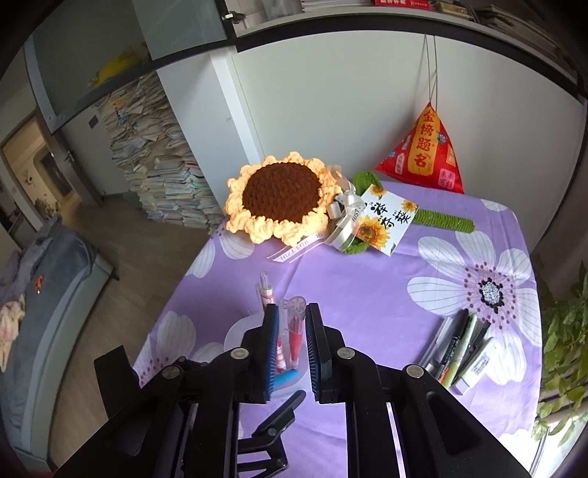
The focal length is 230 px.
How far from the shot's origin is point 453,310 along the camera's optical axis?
0.746ft

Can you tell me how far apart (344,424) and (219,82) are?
731 millimetres

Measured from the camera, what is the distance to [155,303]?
39.19 inches

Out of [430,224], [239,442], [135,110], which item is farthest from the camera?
[135,110]

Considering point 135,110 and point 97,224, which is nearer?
point 135,110

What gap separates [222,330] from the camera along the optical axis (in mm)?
281

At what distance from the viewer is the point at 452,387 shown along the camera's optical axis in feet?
0.555

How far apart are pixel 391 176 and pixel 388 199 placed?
7.04 inches

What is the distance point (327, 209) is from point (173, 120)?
2.533 feet

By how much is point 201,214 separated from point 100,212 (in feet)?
7.124

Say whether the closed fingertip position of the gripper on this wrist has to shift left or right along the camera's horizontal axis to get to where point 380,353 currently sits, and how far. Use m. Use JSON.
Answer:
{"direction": "right", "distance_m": 0.099}

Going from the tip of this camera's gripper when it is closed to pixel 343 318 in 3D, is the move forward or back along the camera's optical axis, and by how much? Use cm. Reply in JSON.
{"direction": "forward", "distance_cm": 13.1}

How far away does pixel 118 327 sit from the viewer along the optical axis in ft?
3.066

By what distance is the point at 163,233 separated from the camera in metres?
1.349

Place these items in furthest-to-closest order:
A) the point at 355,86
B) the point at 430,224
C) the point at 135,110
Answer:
the point at 135,110 → the point at 355,86 → the point at 430,224

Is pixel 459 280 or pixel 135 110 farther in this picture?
pixel 135 110

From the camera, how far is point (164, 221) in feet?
4.674

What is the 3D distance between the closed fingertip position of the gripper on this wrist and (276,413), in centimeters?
9.6

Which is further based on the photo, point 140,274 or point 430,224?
point 140,274

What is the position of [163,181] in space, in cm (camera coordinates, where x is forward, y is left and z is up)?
(105.9, 70.5, 38.5)

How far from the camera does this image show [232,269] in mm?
348

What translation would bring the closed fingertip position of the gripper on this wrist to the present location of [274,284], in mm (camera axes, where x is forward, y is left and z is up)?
(183, 26, -10)

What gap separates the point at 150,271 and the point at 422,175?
4.495 feet

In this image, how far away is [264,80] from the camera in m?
0.481

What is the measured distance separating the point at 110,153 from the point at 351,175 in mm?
2271

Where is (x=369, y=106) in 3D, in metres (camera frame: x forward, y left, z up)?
(0.452, -0.190, 0.356)

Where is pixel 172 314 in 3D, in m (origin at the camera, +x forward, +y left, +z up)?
(0.313, 0.189, -0.100)
